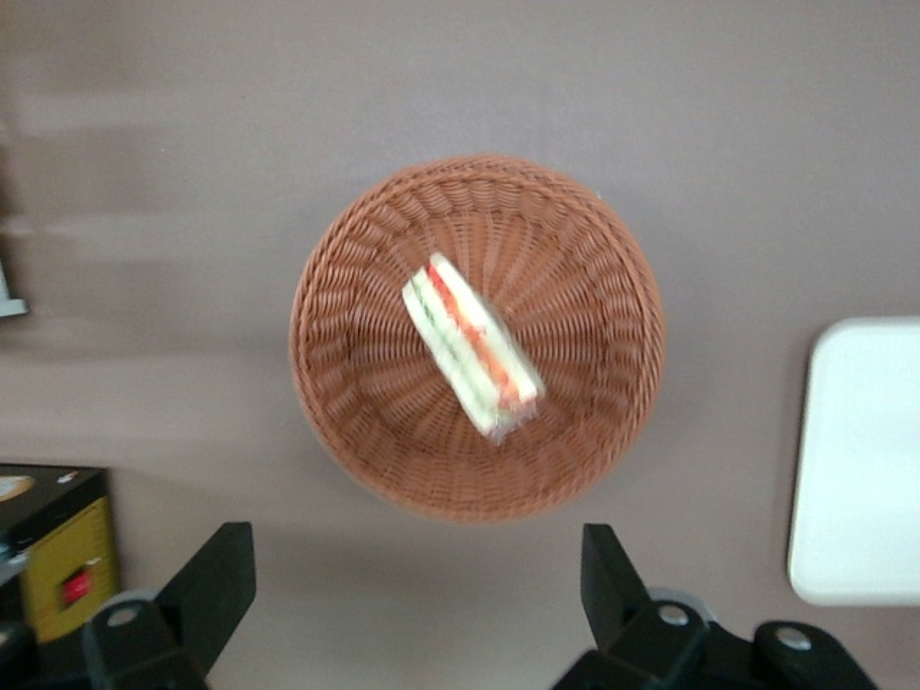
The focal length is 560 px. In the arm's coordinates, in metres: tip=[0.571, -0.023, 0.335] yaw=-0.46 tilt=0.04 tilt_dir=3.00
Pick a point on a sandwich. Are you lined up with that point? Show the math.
Sandwich: at (473, 347)
Going straight down, the gripper lands at: (456, 368)
Error right in the picture ≈ 0.012 m
Error up in the picture ≈ 0.014 m
Picture right, in the arm's axes = (cos(yaw), sin(yaw)) = (cos(-0.46), sin(-0.46)) = (0.896, -0.444)
Picture up, in the arm's axes = (-sin(yaw), cos(yaw)) = (0.444, 0.896)
Move = error right × picture right + error up × picture up = 0.012 × (0.896, -0.444) + 0.014 × (0.444, 0.896) = (0.017, 0.007) m
Target = tip + move = (0.571, -0.023) + (0.017, 0.007) = (0.588, -0.016) m
Distance to move = √(0.017² + 0.007²) = 0.018 m
Lined up (within 0.02 m)? 0.018 < 0.02, so yes
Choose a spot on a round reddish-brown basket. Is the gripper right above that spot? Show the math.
Round reddish-brown basket: at (604, 288)
Going straight down, the gripper lands at: (456, 368)
Error right in the picture ≈ 0.120 m
Error up in the picture ≈ 0.049 m
Picture right, in the arm's axes = (cos(yaw), sin(yaw)) = (cos(-0.46), sin(-0.46)) = (0.896, -0.444)
Picture up, in the arm's axes = (-sin(yaw), cos(yaw)) = (0.444, 0.896)
Move = error right × picture right + error up × picture up = 0.120 × (0.896, -0.444) + 0.049 × (0.444, 0.896) = (0.129, -0.009) m
Target = tip + move = (0.571, -0.023) + (0.129, -0.009) = (0.700, -0.032) m
Distance to move = √(0.129² + (-0.009)²) = 0.129 m
Lined up (within 0.02 m)? 0.129 ≥ 0.02, so no
